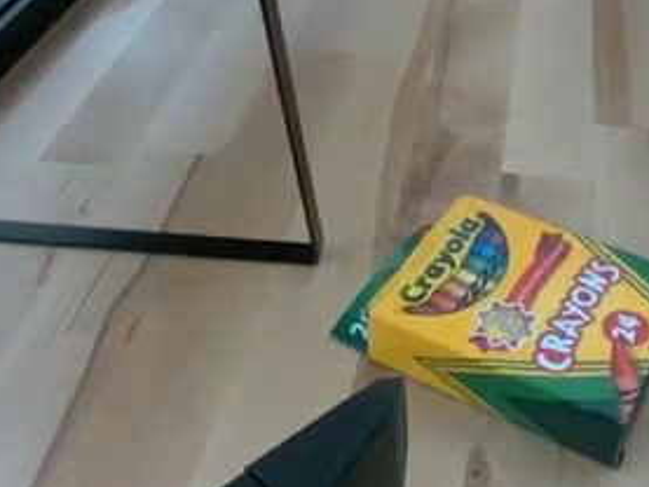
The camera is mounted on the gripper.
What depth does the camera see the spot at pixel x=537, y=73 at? Approx. 15.8 in
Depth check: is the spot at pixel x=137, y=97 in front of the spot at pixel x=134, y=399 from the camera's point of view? No
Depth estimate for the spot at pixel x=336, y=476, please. Approx. 2.9 in
